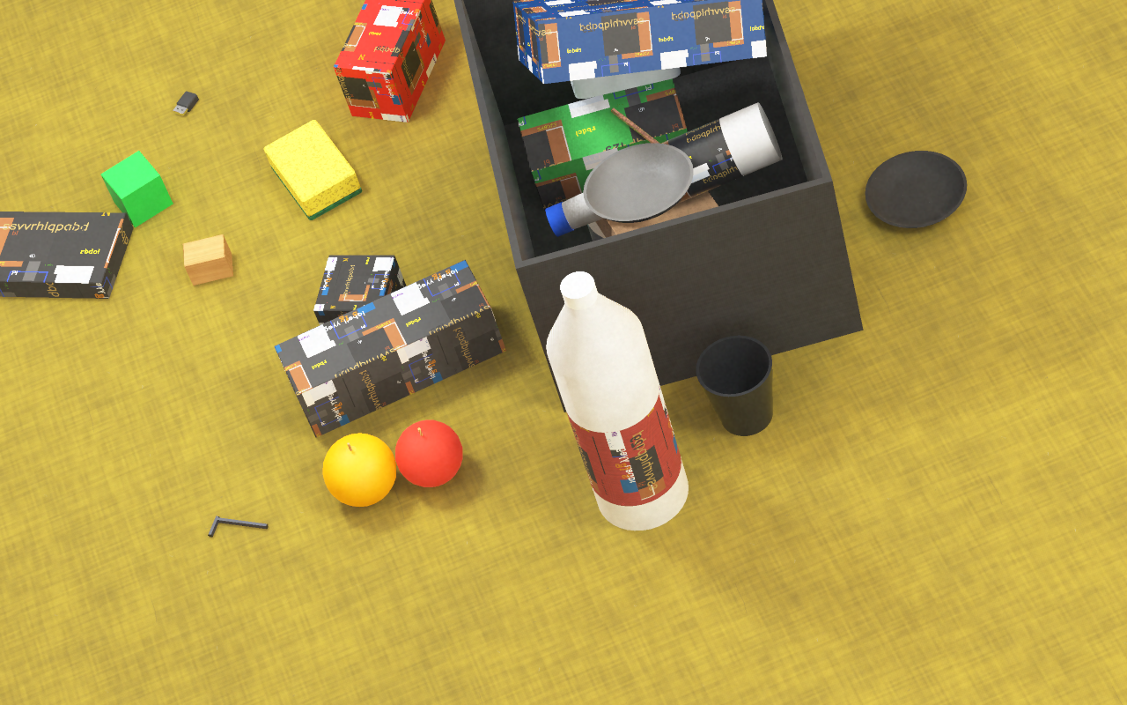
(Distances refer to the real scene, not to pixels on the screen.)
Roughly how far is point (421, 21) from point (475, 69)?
0.299m

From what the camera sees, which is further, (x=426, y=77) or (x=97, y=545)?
(x=426, y=77)

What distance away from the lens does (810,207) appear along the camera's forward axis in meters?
2.827

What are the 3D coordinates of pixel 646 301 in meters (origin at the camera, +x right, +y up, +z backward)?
(0.078, 0.047, -2.885)

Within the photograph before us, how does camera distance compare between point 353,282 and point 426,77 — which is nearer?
point 353,282

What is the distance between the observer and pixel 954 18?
10.509ft

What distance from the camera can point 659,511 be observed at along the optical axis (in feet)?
9.399

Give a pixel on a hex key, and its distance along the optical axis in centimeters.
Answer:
[234, 523], 298.0 centimeters

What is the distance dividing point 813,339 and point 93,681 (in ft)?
2.490

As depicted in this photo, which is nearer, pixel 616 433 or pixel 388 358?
pixel 616 433

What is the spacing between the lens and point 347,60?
10.618 ft

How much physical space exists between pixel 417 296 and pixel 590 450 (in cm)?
31.5

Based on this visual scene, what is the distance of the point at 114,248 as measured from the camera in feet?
10.534

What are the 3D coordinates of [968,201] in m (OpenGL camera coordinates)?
(0.400, 0.149, -3.047)

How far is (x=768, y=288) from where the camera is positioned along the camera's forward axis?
114.27 inches

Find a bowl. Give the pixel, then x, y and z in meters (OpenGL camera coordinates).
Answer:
(916, 189), at (0.351, 0.163, -3.065)

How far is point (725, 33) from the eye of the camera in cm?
291.3

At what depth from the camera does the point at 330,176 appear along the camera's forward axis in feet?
10.499

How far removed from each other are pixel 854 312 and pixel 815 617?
329 mm
